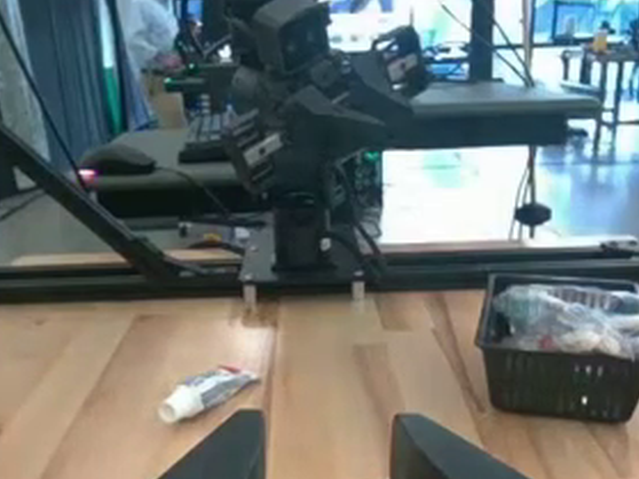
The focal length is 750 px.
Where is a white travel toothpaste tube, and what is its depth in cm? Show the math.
Location: (209, 388)
Edges: (158, 414), (244, 371)
Apparent size = √((244 − 158)² + (414 − 371)²) = 96 px
Real size ≈ 7.3 cm
Depth = focal length × real size ÷ apparent size = 750 × 7.3 ÷ 96 = 57.0 cm
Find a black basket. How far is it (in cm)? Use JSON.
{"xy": [564, 386], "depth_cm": 47.4}
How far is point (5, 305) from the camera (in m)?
0.76
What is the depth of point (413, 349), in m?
0.61
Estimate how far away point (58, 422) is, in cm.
51.8
